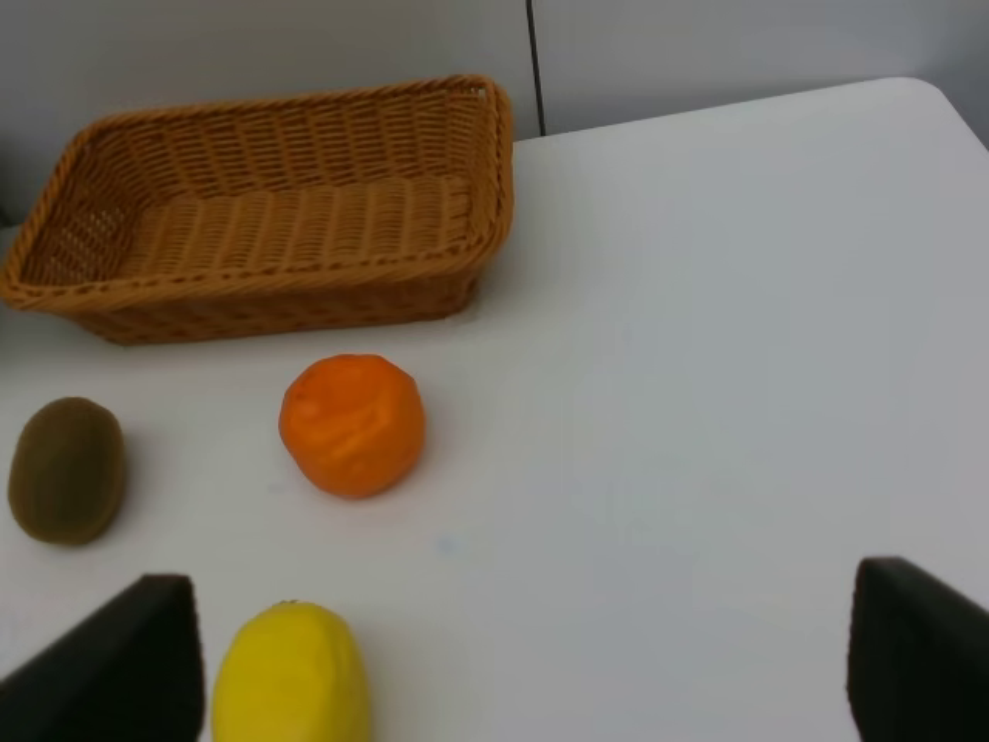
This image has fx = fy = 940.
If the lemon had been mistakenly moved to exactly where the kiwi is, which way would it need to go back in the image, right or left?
right

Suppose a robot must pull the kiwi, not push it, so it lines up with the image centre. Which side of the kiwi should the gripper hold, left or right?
right

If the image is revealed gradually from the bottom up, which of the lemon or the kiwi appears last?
the kiwi

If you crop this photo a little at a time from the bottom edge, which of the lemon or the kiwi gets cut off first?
the lemon

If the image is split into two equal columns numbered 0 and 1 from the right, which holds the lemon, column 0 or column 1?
column 1

